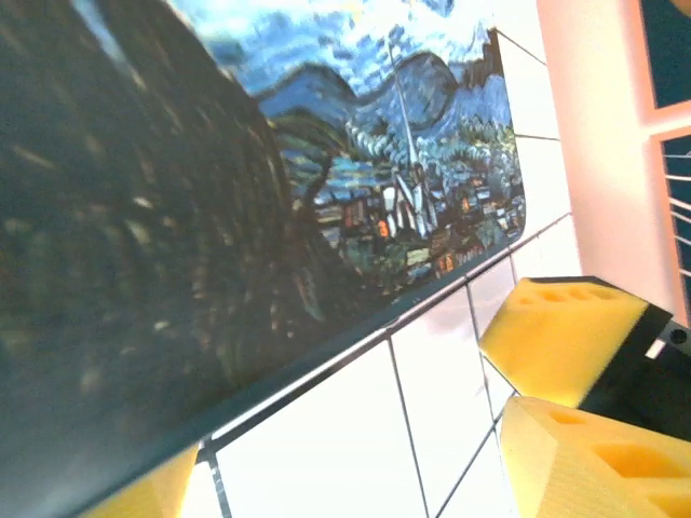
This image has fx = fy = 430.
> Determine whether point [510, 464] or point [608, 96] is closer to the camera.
point [510, 464]
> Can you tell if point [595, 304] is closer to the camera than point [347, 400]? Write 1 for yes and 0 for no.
1
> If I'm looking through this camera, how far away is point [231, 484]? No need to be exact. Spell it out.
thirteen centimetres
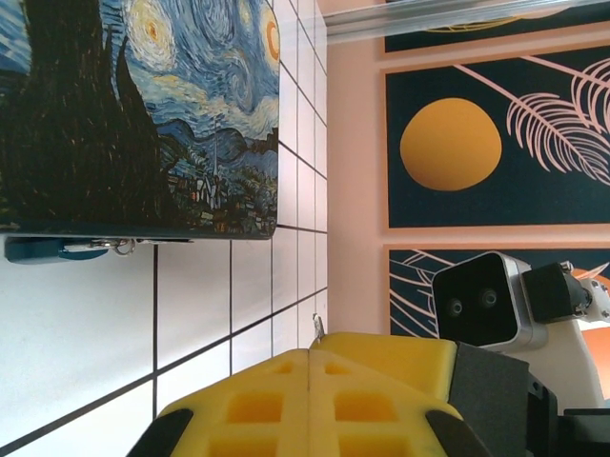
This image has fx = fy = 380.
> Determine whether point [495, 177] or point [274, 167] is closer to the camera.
point [274, 167]
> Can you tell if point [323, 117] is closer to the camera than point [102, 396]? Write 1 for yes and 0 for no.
0
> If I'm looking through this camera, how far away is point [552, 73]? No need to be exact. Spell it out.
sixty-seven centimetres
